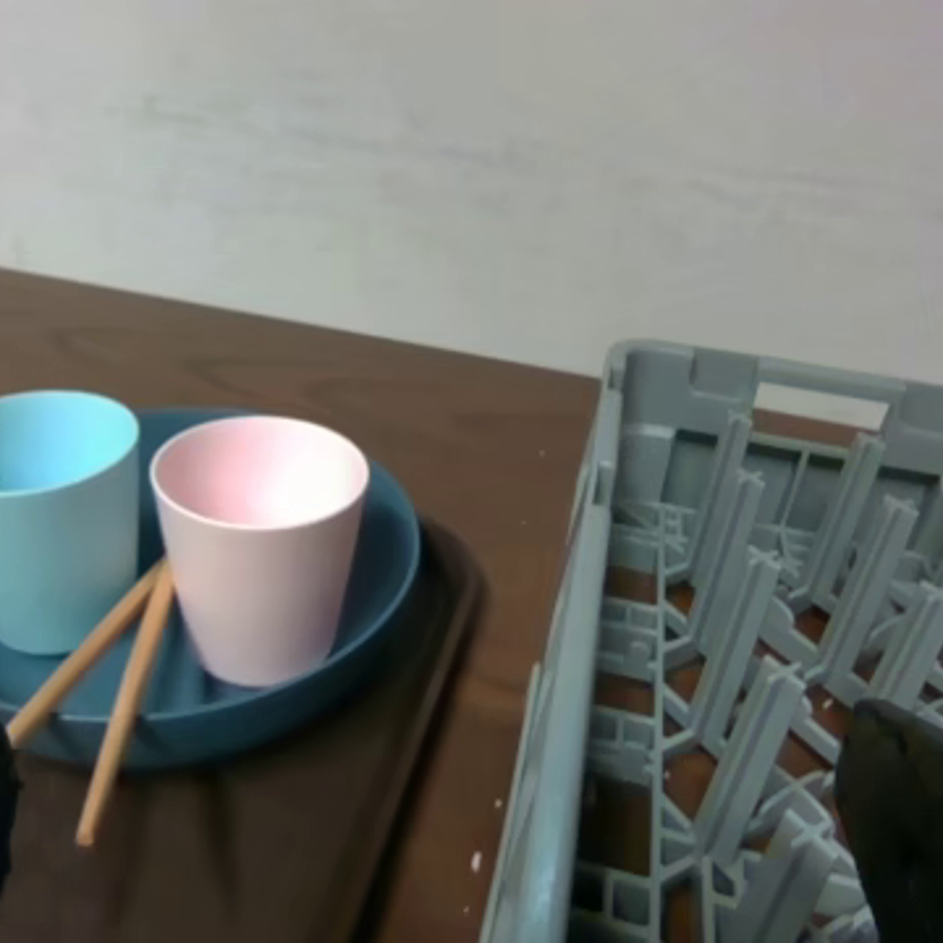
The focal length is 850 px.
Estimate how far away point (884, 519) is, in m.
0.31
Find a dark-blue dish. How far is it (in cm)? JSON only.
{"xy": [208, 719], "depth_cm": 26.6}
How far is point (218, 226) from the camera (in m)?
0.64
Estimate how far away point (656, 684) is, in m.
0.32
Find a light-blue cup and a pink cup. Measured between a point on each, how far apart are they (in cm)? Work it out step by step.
Light-blue cup: at (27, 459), depth ≈ 33.2 cm
Pink cup: at (260, 475), depth ≈ 32.7 cm
Gap in the image plane ≈ 9.3 cm
Depth gap = 33.2 − 32.7 = 0.5 cm
Distance = √(gap in the image plane² + depth gap²) = √(9.3² + 0.5²) = 9.3 cm
